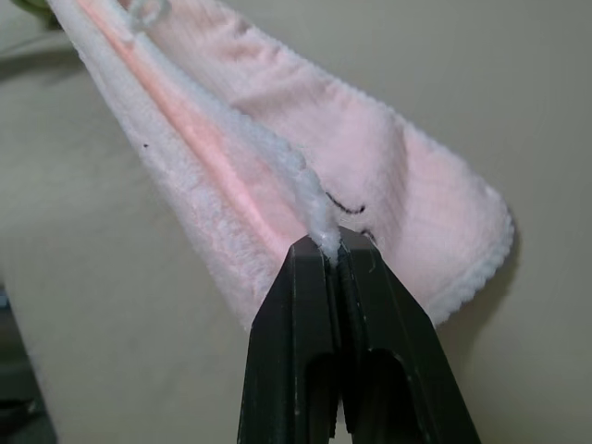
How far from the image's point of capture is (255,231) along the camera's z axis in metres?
0.120

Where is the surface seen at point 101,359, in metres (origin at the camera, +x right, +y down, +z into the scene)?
(-0.088, 0.064, 0.165)

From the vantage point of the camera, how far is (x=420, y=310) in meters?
0.066

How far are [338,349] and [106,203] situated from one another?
21.1 cm

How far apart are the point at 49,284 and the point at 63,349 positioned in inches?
1.70

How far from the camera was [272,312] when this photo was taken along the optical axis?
0.067 m

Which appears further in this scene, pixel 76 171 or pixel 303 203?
pixel 76 171

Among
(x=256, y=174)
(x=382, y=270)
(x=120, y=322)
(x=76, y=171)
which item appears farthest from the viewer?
(x=76, y=171)

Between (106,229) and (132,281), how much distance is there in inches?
1.81

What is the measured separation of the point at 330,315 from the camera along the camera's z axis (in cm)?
6.6

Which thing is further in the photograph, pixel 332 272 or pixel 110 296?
pixel 110 296

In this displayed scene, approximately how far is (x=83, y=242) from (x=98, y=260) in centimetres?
2.0

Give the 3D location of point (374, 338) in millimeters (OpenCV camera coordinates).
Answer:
(13, 19, 59)

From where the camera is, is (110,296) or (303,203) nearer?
(303,203)

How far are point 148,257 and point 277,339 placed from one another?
15.6cm

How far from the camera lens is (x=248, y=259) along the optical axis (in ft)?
0.378

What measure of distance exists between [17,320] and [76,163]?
4.80 inches

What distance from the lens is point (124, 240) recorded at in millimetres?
208

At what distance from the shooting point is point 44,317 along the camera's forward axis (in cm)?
18.3

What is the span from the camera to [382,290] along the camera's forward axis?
0.067m

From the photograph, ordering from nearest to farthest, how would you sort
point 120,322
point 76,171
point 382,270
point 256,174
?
point 382,270, point 256,174, point 120,322, point 76,171

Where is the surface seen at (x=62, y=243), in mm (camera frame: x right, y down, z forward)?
(-136, 14, 213)

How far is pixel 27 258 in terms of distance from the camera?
20.9cm
